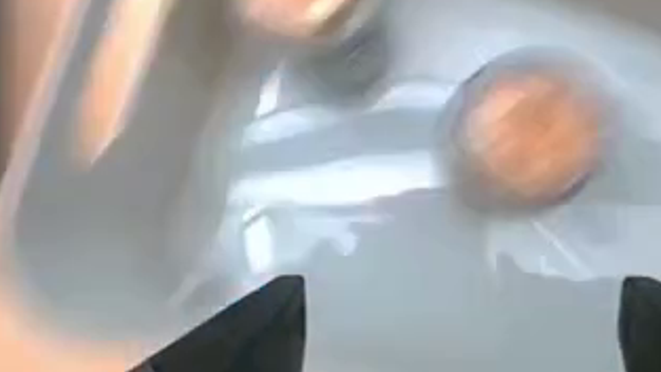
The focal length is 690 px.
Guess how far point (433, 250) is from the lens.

I'd say 0.22m.

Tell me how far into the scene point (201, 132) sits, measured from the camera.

It's 0.23m away.

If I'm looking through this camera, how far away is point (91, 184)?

Close to 0.18m.

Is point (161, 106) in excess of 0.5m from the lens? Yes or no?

No

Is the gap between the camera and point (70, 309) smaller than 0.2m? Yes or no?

Yes

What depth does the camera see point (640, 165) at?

That's 0.21m.

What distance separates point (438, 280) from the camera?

About 0.22m.

